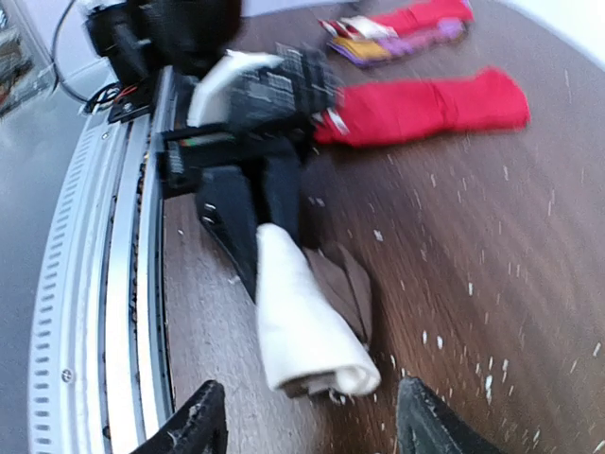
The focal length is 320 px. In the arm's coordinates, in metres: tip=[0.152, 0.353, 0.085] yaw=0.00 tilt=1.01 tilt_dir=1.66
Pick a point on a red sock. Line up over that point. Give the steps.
Red sock: at (404, 111)
Where the gripper would land: (332, 405)
Error right in the picture ≈ 0.078 m
Error up in the picture ≈ 0.227 m
Picture right, in the arm's axes = (cos(yaw), sin(yaw)) = (cos(0.00), sin(0.00)) = (1.000, 0.000)
Picture up, in the arm's axes = (-sin(yaw), cos(yaw)) = (0.000, 1.000)
Move = error right * picture right + error up * picture up = 0.078 * (1.000, 0.000) + 0.227 * (0.000, 1.000) = (0.078, 0.227) m
New position = tip + move = (0.152, 0.353) + (0.078, 0.227) = (0.230, 0.580) m
Distance to move = sqrt(0.078^2 + 0.227^2) = 0.240 m
Lined up already (within 0.02 m)? 0.240 >= 0.02, so no
